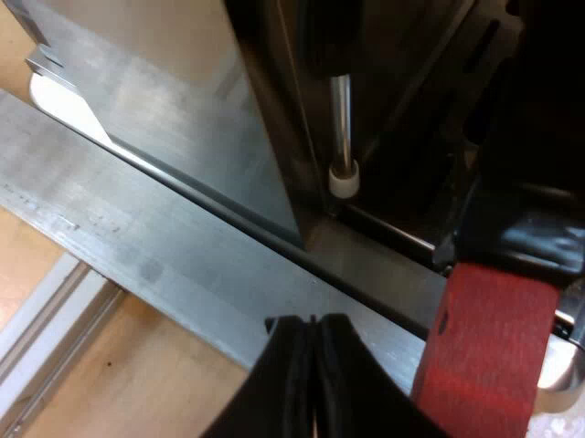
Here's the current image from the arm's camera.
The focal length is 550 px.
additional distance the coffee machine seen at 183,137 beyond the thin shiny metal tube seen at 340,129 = 3.5 centimeters
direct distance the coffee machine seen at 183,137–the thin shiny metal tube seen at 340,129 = 6.8 centimeters
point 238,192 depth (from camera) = 23.8 centimeters
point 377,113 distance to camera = 24.5 centimeters
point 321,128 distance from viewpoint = 19.4 centimeters
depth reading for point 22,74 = 32.5 centimeters
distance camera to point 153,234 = 26.1 centimeters
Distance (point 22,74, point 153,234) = 14.6 centimeters
